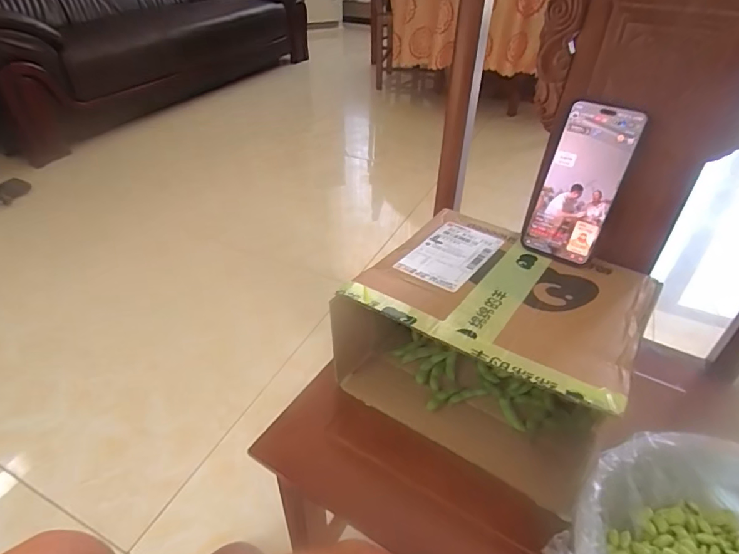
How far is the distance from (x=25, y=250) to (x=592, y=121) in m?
1.68

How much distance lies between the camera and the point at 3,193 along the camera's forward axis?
5.517 ft

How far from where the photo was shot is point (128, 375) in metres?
1.04

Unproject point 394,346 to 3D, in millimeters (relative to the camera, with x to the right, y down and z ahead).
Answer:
(28, 80, 518)

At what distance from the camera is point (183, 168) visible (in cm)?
195.9

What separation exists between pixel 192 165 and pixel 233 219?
290 millimetres

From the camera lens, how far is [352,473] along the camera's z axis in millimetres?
452

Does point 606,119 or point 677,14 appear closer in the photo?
point 677,14

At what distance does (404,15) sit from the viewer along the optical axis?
80.22 inches

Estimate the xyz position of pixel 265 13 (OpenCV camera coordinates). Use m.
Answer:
(-0.581, -1.475, 2.539)

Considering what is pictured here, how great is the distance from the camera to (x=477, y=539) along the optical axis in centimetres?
41.9

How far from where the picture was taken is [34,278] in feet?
4.52

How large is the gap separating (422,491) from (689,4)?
0.49 meters

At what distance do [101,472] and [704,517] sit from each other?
976 millimetres

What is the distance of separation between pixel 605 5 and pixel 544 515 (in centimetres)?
46.7

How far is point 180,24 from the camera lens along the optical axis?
2441 mm

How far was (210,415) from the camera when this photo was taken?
0.95 metres

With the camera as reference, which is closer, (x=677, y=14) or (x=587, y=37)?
(x=677, y=14)

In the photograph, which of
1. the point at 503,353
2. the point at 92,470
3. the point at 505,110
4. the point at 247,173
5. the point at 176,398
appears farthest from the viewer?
the point at 505,110

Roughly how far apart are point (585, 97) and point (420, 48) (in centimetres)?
180.9

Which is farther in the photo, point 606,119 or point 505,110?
point 505,110

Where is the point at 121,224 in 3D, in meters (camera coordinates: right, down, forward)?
(-1.026, -0.216, 1.871)

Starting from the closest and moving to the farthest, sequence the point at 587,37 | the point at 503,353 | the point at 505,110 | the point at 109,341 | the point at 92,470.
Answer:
the point at 503,353, the point at 587,37, the point at 92,470, the point at 109,341, the point at 505,110
